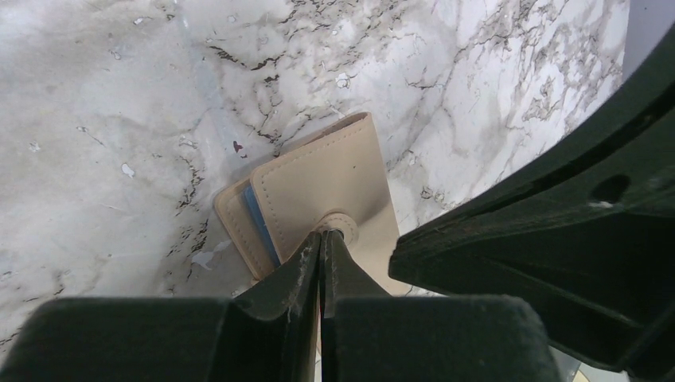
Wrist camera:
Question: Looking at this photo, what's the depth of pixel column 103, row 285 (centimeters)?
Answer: About 11.5 centimeters.

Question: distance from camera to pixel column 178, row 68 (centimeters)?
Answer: Roughly 11.7 centimeters.

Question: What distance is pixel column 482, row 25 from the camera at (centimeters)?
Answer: Roughly 23.5 centimeters from the viewpoint.

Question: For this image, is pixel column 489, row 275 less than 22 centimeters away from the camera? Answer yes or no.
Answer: yes

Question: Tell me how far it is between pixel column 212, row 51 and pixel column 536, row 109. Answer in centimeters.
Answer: Just about 31.0 centimeters.

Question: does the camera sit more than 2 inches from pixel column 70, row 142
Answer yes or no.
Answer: yes

